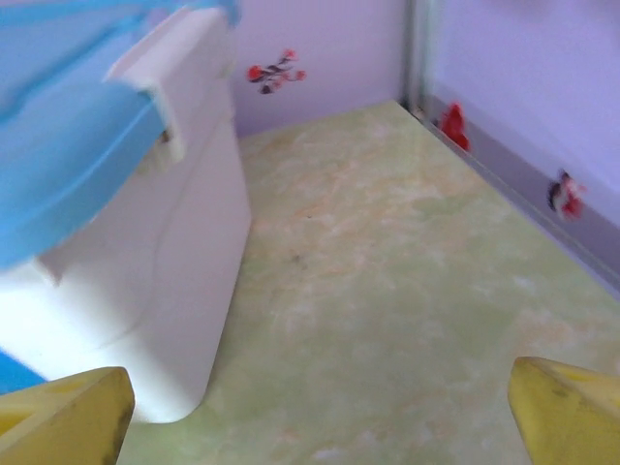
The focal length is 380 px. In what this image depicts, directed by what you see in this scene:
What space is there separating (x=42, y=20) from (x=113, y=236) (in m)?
0.171

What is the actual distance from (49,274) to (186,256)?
0.291 feet

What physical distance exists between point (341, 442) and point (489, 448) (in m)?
0.077

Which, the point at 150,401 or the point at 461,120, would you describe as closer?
the point at 150,401

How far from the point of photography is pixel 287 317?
26.7 cm

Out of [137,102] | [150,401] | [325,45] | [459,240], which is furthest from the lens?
[325,45]

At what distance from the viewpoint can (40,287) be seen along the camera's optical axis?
111mm

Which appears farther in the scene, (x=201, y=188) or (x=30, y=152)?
(x=201, y=188)

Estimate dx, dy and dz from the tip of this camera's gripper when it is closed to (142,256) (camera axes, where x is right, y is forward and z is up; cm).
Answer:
(-7.0, 5.9, 2.7)

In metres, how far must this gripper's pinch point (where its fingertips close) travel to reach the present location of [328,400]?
0.143

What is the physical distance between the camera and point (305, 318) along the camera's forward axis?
0.265 meters

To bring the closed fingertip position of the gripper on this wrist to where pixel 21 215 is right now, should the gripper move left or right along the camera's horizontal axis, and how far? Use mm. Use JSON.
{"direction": "left", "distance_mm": 69}

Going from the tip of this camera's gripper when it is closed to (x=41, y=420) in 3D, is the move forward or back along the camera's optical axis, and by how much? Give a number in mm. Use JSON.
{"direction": "back", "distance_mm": 27}

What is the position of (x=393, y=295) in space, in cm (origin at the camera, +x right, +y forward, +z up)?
(5.8, 27.0, -4.5)

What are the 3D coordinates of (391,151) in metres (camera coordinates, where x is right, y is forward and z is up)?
(0.084, 0.402, 0.087)

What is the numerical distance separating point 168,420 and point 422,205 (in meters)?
0.254

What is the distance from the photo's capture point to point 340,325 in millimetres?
257

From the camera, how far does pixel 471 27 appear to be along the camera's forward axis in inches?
15.56

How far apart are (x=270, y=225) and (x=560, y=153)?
0.884 ft

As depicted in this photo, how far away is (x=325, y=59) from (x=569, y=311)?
371 mm

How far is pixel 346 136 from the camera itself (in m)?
0.434

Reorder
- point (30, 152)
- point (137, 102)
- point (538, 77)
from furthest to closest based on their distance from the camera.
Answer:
1. point (538, 77)
2. point (137, 102)
3. point (30, 152)

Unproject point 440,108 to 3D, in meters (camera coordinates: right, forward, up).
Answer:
(0.168, 0.495, 0.164)

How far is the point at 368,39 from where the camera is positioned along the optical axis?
0.458 metres

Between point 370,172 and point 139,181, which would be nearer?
point 139,181

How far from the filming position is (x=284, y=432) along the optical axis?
0.695 feet

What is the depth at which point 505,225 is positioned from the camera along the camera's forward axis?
30.7cm
